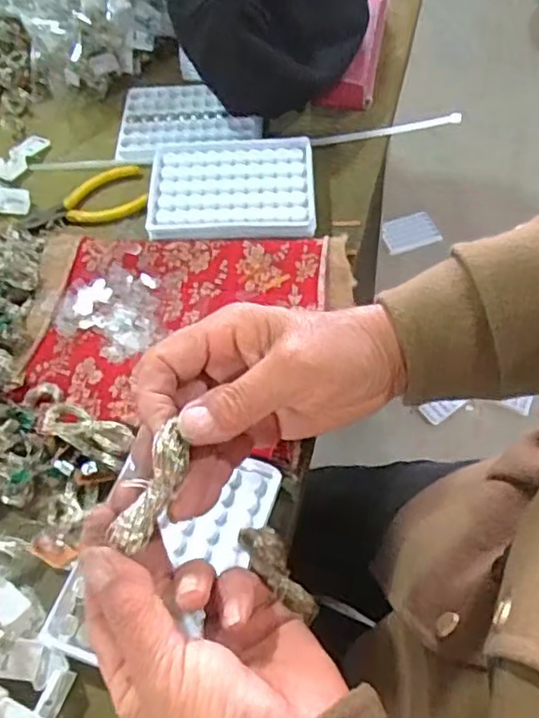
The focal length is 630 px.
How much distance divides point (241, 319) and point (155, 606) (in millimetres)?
125

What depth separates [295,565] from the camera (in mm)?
598

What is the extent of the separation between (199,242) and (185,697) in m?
0.323

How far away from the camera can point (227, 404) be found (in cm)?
27.9

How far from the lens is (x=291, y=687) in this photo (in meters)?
0.245

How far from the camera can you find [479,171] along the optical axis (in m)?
1.612

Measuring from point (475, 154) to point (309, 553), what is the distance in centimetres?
131.5

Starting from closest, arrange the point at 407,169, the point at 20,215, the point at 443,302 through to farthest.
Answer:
the point at 443,302, the point at 20,215, the point at 407,169

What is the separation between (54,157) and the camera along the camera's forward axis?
574mm

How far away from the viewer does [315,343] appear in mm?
282

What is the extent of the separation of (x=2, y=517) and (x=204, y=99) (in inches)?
15.34

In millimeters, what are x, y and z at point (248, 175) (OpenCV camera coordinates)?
(-17, -148, 506)

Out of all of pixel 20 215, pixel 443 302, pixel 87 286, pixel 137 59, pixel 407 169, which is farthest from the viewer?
pixel 407 169

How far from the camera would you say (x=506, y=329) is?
0.986ft

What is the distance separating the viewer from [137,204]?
0.526m

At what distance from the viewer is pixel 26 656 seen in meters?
0.351

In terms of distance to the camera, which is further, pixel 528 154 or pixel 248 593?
pixel 528 154

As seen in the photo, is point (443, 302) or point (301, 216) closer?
point (443, 302)

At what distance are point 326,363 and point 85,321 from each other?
23.5cm

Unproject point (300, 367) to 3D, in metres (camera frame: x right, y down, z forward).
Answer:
(0.014, 0.003, 0.276)

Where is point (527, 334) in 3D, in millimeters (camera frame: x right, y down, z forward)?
(124, -12, 300)

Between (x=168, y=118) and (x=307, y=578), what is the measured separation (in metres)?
0.441
